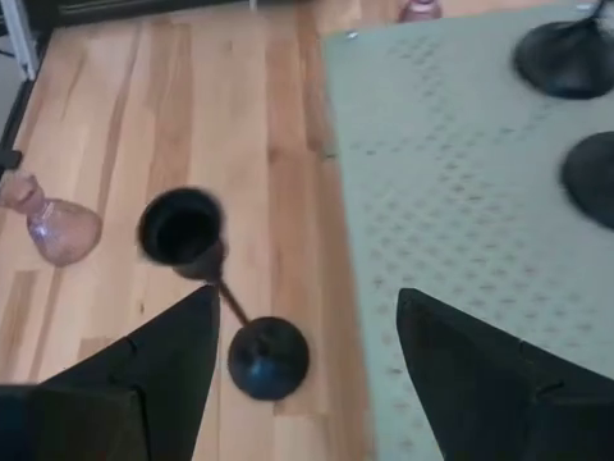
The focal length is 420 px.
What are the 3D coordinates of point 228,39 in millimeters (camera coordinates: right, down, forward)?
(-106, -256, 550)

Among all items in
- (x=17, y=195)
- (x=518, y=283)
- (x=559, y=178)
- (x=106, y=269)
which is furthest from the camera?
(x=106, y=269)

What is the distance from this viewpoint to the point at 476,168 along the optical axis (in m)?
0.251

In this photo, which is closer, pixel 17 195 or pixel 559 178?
pixel 559 178

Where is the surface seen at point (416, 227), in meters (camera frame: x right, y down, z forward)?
(0.059, -0.002, 0.235)

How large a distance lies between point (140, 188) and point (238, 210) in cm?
11.7

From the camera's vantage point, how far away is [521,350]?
74mm

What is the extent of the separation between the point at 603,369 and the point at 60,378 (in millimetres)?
222

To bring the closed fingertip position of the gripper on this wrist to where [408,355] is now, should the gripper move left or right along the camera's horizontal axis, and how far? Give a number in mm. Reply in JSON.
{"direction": "right", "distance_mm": 22}

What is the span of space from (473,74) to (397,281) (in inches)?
6.24

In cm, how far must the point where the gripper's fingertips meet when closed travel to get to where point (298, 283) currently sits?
27.0

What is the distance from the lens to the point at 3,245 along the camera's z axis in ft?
1.355

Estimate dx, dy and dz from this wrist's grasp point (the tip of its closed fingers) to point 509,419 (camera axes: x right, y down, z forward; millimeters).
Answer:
(30, 10, -43)

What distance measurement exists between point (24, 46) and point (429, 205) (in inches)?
23.24

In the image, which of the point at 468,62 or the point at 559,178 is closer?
the point at 559,178

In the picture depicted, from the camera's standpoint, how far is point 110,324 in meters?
0.366

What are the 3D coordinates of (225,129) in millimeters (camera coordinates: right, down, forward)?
(-94, -115, 472)

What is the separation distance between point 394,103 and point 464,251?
0.111 m

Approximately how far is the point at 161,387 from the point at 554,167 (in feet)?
0.842

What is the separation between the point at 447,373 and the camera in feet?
0.273

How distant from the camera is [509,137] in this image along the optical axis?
26.0 centimetres

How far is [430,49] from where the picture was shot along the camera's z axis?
300mm

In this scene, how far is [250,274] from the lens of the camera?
1.260ft

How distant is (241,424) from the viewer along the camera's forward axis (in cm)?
32.2

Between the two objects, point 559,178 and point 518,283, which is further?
point 559,178

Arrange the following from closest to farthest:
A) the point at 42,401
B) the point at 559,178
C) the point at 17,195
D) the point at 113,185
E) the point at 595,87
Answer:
the point at 42,401 < the point at 559,178 < the point at 595,87 < the point at 17,195 < the point at 113,185

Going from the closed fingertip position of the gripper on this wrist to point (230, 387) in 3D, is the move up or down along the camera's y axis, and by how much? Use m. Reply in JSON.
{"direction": "down", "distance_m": 0.109}
